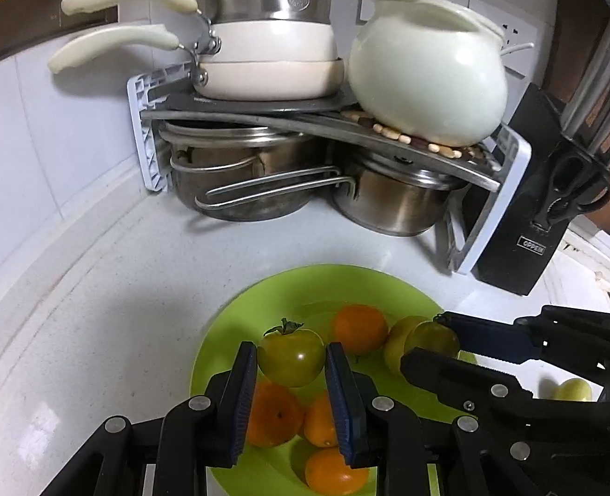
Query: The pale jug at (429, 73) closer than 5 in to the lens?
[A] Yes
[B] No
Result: [B]
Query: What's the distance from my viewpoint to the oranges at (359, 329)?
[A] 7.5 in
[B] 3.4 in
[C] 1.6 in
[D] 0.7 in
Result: [A]
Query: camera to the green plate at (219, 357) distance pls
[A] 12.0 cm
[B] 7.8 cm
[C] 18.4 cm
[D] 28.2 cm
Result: [C]
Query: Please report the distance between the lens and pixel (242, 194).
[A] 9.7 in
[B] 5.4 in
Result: [A]
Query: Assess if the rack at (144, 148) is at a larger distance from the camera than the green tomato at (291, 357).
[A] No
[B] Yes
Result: [B]
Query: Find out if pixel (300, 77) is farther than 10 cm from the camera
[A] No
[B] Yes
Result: [B]
